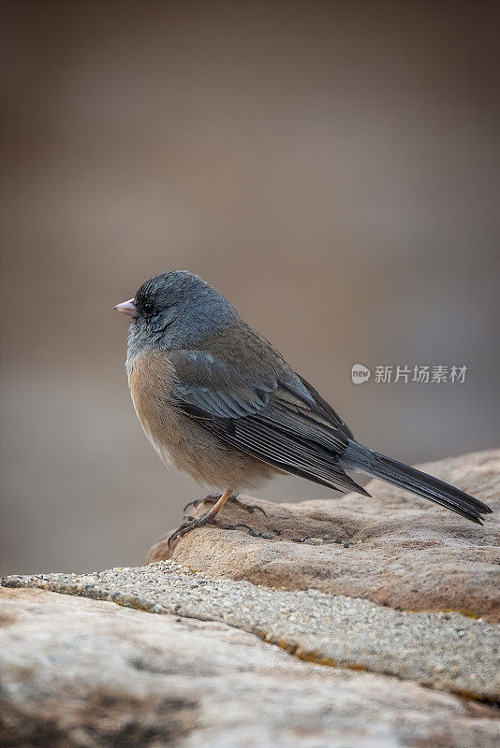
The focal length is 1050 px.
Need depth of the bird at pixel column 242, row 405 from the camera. Estimated at 350 mm.
